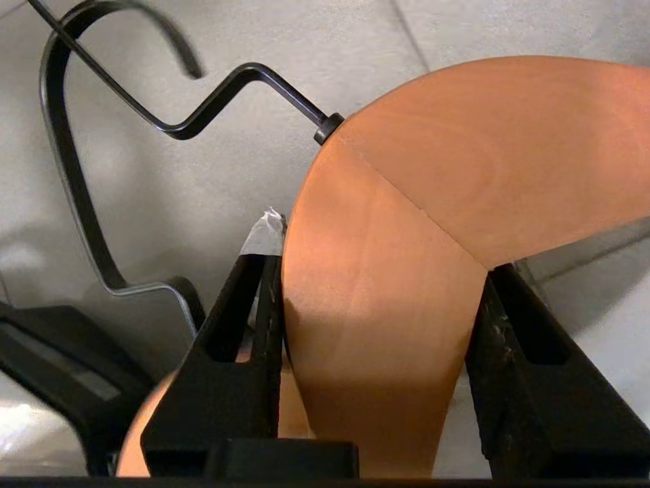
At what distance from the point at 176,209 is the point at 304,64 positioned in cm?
23.6

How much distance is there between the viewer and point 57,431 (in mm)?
280

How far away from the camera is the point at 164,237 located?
0.56m

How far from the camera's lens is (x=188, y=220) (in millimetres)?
547

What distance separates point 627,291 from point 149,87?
1.932ft

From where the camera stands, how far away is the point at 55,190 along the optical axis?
603 millimetres

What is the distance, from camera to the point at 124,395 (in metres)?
0.33

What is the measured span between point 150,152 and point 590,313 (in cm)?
53.5

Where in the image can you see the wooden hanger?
(439,203)

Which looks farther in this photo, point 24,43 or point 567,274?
point 24,43

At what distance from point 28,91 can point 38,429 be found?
0.54m

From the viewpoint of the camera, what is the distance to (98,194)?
0.58 meters

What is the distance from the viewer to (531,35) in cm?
42.1

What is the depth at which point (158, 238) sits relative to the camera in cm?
55.9

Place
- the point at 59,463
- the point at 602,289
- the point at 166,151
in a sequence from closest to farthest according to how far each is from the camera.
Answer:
the point at 59,463
the point at 602,289
the point at 166,151

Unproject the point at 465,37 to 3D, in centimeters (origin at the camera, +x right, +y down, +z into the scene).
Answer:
(14.2, -20.9, 43.7)

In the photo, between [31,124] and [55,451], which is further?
[31,124]

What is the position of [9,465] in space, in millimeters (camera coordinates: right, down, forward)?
(-208, 146, 288)
